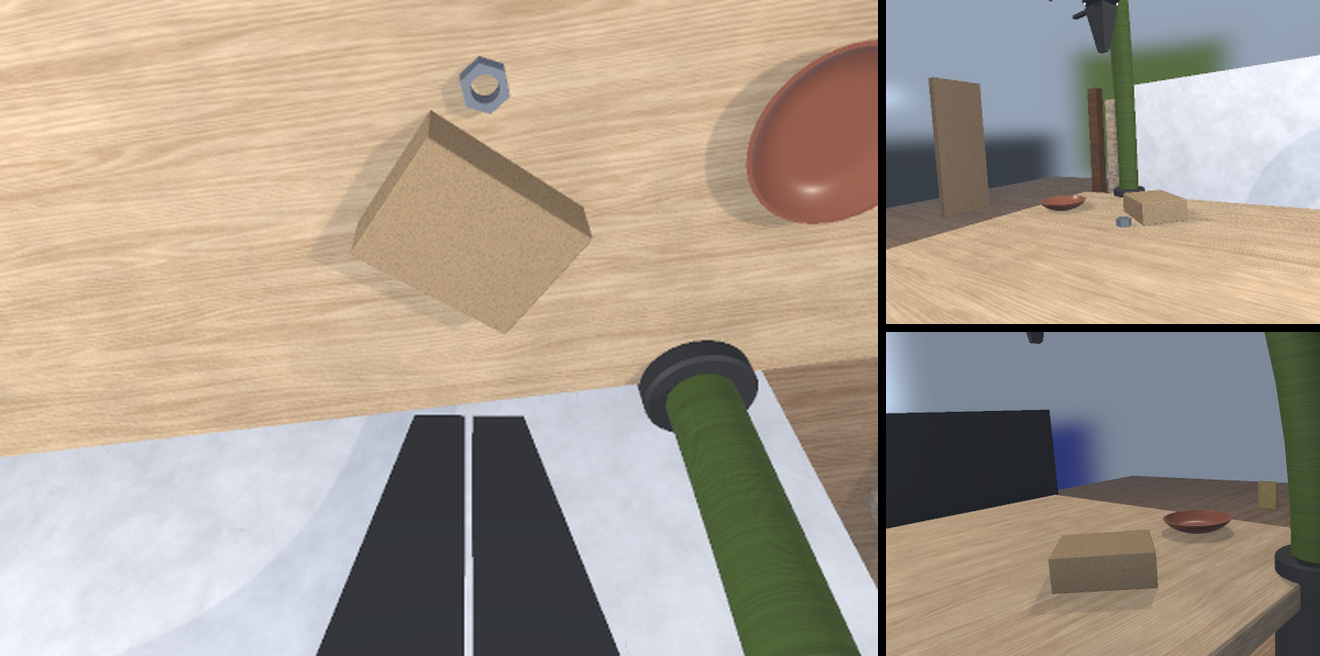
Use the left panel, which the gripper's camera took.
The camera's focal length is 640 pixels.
### In which direction and by how much should the end effector translate sideways to align with the nut @ (493, 98)? (in millimeters) Roughly is fine. Just the number. Count left as positive.
-13

### In which direction and by how much should the end effector translate sideways to align with the bowl @ (849, 131)? (in millimeters) Roughly is fine. Just the number. Count left as positive.
-230

### Tell me how far into the scene the box @ (470, 226) sits, measured from the camera. (in millimeters) Roughly is fine. Just the number.
383

### find the forward offset of the bowl @ (849, 131) from the fingertips along the gripper's axis
(in millimeters) Roughly is fine. Just the number.
306

### What's the camera depth reading for the nut @ (493, 98)? (in millimeters) Roughly is fine. Just the number.
368

